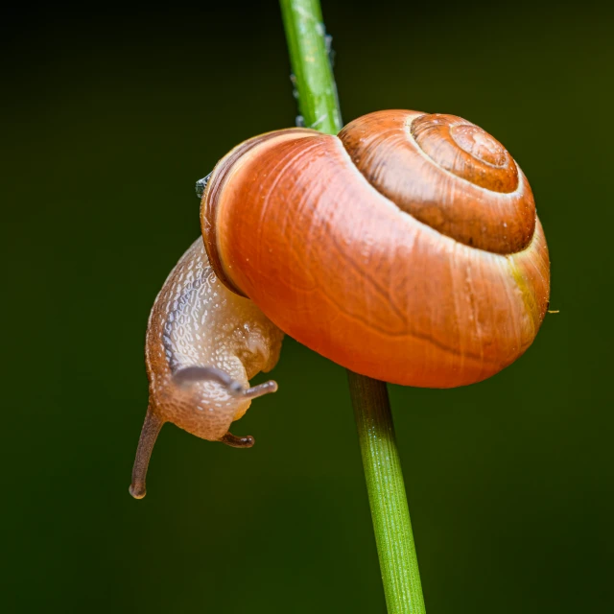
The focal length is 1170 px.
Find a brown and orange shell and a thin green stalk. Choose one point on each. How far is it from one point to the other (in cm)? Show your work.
Brown and orange shell: pixel (386, 246), depth ≈ 6.7 cm
Thin green stalk: pixel (386, 495), depth ≈ 7.0 cm
Offset across the image ≈ 1.5 cm
Depth offset = 7.0 - 6.7 = 0.3 cm
Straight-line distance = √(offset across the image² + depth offset²) = √(1.5² + 0.3²) = 1.5 cm
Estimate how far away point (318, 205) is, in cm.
6.8
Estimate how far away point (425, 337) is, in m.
0.067
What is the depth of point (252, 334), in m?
0.079
